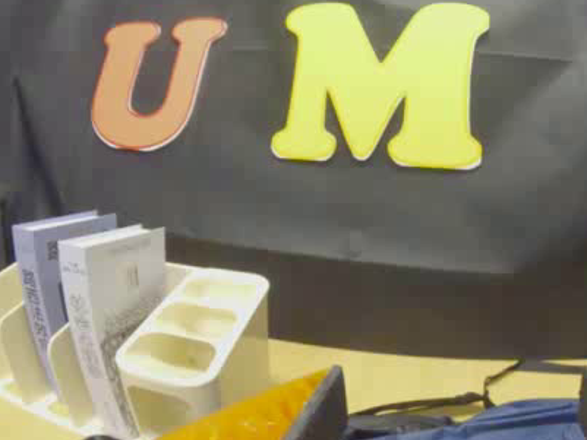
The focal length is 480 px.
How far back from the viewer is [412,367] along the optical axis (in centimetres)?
72.5

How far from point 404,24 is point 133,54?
1.761 feet

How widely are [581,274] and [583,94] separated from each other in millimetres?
319

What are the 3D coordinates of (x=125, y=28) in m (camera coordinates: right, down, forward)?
(-0.381, -0.424, 0.886)

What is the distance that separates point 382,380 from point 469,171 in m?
0.386

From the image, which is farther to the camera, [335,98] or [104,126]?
[104,126]

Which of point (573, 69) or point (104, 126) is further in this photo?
point (104, 126)

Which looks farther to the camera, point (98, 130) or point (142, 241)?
point (98, 130)

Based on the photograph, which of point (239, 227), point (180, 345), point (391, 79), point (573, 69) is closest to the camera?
point (180, 345)

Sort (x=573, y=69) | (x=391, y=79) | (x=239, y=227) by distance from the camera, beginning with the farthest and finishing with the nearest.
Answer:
(x=239, y=227)
(x=391, y=79)
(x=573, y=69)

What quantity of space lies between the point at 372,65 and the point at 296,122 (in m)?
0.167

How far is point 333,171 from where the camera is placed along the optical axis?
0.781 m

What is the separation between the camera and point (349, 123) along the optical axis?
0.769m

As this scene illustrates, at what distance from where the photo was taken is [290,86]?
81.1 centimetres

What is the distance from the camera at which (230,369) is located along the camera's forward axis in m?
0.425

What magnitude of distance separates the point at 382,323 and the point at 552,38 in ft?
1.951

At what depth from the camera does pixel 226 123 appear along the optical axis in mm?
858

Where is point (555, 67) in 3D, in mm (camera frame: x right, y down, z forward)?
(386, -270, 621)

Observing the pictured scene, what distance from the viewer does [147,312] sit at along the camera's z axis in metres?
0.535

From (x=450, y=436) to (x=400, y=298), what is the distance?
33.5 centimetres

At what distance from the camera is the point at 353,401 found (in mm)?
619

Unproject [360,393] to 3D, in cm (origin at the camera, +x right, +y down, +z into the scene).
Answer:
(8.1, 28.0, 64.3)

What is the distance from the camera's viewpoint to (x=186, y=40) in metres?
0.875
